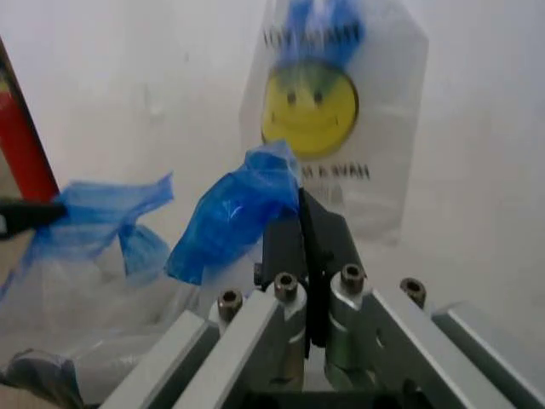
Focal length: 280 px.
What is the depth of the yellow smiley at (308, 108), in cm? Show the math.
Real span ≈ 14.0 cm
Endpoints: (265, 103), (357, 115)
Apparent span = √((357 - 265)² + (115 - 103)²) = 93 px
Depth = focal length × real span / apparent span = 280 × 14.0 / 93 = 42.2 cm
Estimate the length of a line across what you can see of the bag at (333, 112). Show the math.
Real span ≈ 27.0 cm
Endpoints: (244, 98), (415, 125)
Apparent span = √((415 - 244)² + (125 - 98)²) = 173 px
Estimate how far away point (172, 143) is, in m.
0.580
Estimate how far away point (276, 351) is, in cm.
7.6
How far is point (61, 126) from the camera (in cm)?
70.2
